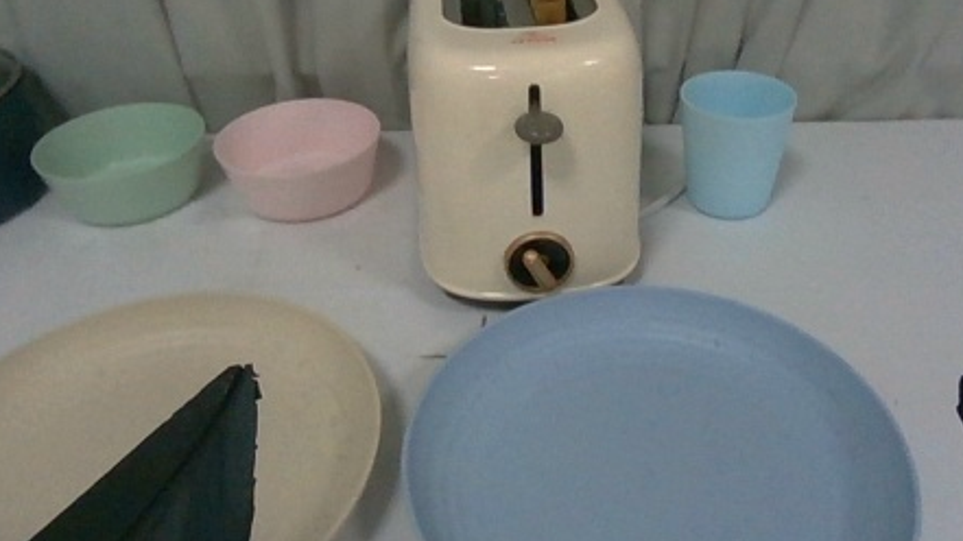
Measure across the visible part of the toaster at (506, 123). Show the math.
Actual size ≈ 12.6 cm
Opposite edges: (411, 123), (640, 123)
Size in pixels = 640 − 411 = 229 px
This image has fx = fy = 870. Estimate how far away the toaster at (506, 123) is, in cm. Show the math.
Depth = focal length × actual size / size in pixels = 870 × 12.6 / 229 = 47.9 cm
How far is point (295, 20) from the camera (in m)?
0.649
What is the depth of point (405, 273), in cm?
55.4
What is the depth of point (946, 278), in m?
0.541
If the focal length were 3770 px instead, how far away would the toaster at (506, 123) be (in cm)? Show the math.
Depth = focal length × actual size / size in pixels = 3770 × 12.6 / 229 = 207.4 cm
